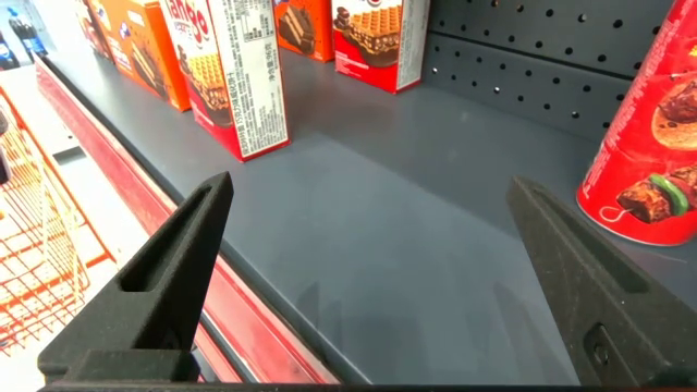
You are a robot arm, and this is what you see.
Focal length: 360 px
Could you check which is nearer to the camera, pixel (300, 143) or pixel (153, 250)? Pixel (153, 250)
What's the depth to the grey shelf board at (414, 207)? 27.3 centimetres
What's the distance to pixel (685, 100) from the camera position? 18.9 centimetres
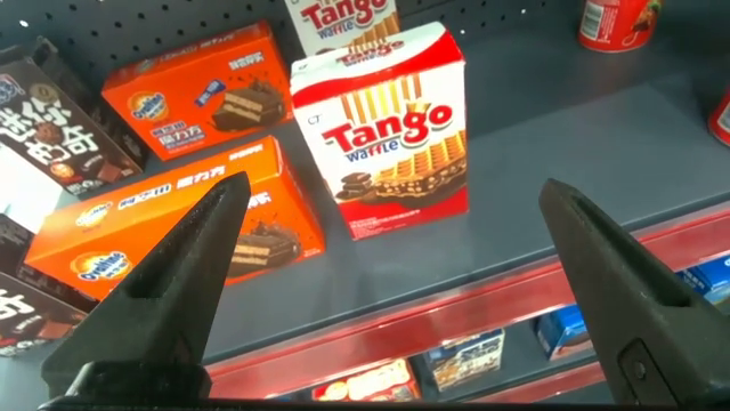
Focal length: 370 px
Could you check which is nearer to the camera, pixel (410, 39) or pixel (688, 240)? Pixel (410, 39)
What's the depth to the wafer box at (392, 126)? 23.1 centimetres
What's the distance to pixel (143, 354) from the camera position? 7.0 centimetres
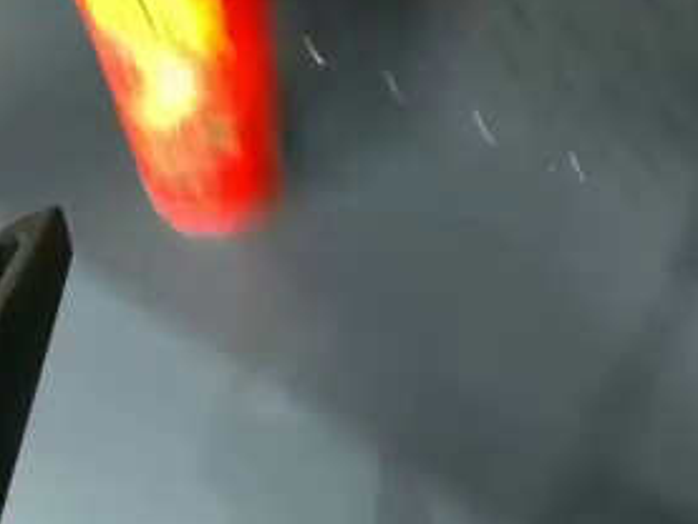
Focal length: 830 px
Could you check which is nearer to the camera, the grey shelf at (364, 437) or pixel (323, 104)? The grey shelf at (364, 437)
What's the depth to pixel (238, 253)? 38.8 centimetres
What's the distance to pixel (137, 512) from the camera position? 32.1 centimetres
